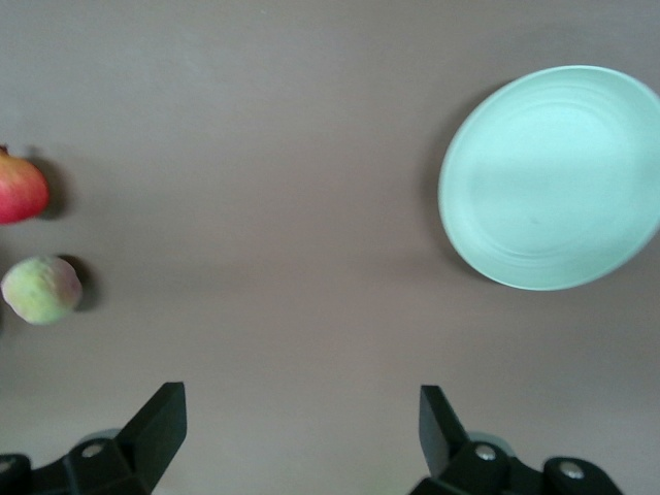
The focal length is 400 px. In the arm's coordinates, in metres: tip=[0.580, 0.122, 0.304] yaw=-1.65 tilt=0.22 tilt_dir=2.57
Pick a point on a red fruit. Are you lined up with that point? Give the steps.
Red fruit: at (24, 186)
Going straight down, the gripper lands at: (348, 219)
Gap right in the image ≈ -0.350 m
Gap up in the image ≈ 0.046 m
Image right, in the arm's axes = (cos(yaw), sin(yaw)) = (cos(-1.65), sin(-1.65)) = (-0.079, -0.997)
Image up, in the arm's axes = (-sin(yaw), cos(yaw)) = (0.997, -0.079)
Move = gap right · image right + gap up · image up = -0.350 · (-0.079, -0.997) + 0.046 · (0.997, -0.079) = (0.074, 0.345) m
Target = tip + move = (0.580, 0.122) + (0.074, 0.345) = (0.654, 0.467) m
Distance to move = √(0.074² + 0.345²) = 0.353 m
Lined up (within 0.02 m)? 0.353 ≥ 0.02, so no
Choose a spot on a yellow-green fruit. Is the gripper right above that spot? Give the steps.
Yellow-green fruit: at (42, 289)
Going straight down, the gripper lands at: (348, 219)
Gap right in the image ≈ -0.351 m
Gap up in the image ≈ -0.072 m
Image right, in the arm's axes = (cos(yaw), sin(yaw)) = (cos(-1.65), sin(-1.65)) = (-0.079, -0.997)
Image up, in the arm's axes = (-sin(yaw), cos(yaw)) = (0.997, -0.079)
Move = gap right · image right + gap up · image up = -0.351 · (-0.079, -0.997) + (-0.072) · (0.997, -0.079) = (-0.044, 0.356) m
Target = tip + move = (0.580, 0.122) + (-0.044, 0.356) = (0.536, 0.478) m
Distance to move = √((-0.044)² + 0.356²) = 0.359 m
Lined up (within 0.02 m)? 0.359 ≥ 0.02, so no
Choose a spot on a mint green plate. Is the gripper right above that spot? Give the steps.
Mint green plate: at (549, 190)
Going straight down, the gripper lands at: (348, 219)
Gap right in the image ≈ 0.213 m
Gap up in the image ≈ 0.036 m
Image right, in the arm's axes = (cos(yaw), sin(yaw)) = (cos(-1.65), sin(-1.65)) = (-0.079, -0.997)
Image up, in the arm's axes = (-sin(yaw), cos(yaw)) = (0.997, -0.079)
Move = gap right · image right + gap up · image up = 0.213 · (-0.079, -0.997) + 0.036 · (0.997, -0.079) = (0.019, -0.215) m
Target = tip + move = (0.580, 0.122) + (0.019, -0.215) = (0.599, -0.093) m
Distance to move = √(0.019² + (-0.215)²) = 0.216 m
Lined up (within 0.02 m)? 0.216 ≥ 0.02, so no
